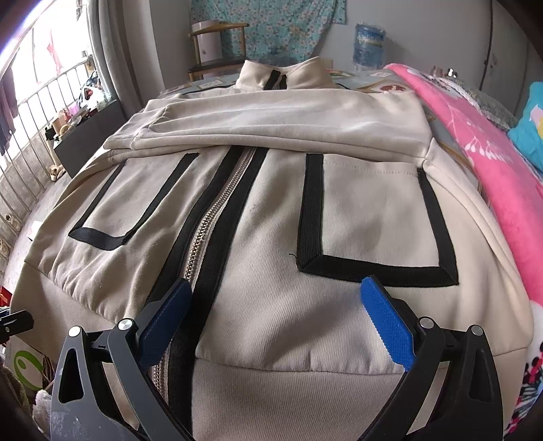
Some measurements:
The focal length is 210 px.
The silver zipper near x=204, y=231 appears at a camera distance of 13.4 cm.
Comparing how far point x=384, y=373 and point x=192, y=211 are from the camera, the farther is point x=192, y=211.
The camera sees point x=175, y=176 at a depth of 17.9 cm.
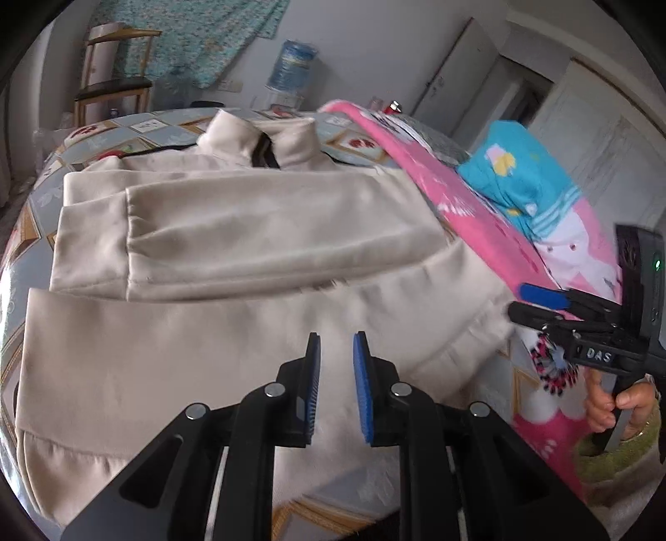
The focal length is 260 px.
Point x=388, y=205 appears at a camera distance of 32.5 cm.
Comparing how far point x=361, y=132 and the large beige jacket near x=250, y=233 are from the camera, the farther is point x=361, y=132.
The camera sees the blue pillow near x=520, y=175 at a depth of 68.4 cm.
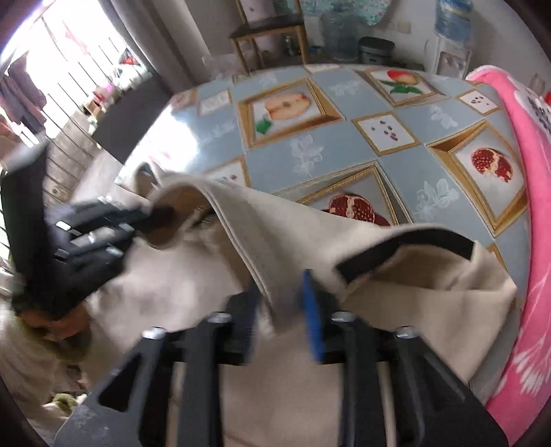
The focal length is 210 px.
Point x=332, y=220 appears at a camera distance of 15.5 cm.
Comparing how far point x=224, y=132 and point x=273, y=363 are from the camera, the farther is point x=224, y=132.
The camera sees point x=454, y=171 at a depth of 16.9 cm.
